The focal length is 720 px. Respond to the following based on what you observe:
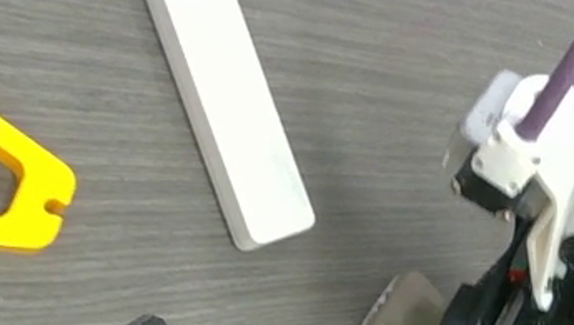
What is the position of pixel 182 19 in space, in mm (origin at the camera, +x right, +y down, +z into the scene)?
(-44, -62, 340)

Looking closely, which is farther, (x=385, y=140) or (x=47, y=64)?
(x=385, y=140)

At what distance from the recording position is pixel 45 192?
29.4cm

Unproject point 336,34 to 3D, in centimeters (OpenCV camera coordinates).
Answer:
(2.9, -7.0, 40.6)

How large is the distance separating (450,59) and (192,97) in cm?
18.1

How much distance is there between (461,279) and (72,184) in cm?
21.5

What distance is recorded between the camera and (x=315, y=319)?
349 mm

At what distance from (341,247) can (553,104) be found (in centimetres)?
16.4

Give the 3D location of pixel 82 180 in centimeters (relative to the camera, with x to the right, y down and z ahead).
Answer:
(-8.3, 0.9, 31.9)

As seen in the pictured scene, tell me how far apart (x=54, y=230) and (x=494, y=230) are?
0.821ft

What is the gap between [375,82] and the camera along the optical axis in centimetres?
40.9

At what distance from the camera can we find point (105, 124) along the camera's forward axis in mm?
331

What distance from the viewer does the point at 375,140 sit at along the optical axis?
397mm

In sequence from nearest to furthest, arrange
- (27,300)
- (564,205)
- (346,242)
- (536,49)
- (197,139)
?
(564,205)
(27,300)
(197,139)
(346,242)
(536,49)

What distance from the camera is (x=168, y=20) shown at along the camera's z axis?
1.117ft

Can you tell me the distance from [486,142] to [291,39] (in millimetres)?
180

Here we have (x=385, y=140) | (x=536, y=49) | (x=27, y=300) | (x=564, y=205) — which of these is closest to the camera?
(x=564, y=205)

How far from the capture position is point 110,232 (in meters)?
0.317

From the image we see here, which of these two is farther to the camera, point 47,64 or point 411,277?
point 411,277

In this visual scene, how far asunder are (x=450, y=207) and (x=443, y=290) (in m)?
0.050

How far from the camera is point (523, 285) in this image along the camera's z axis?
25.9 cm

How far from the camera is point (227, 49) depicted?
346mm
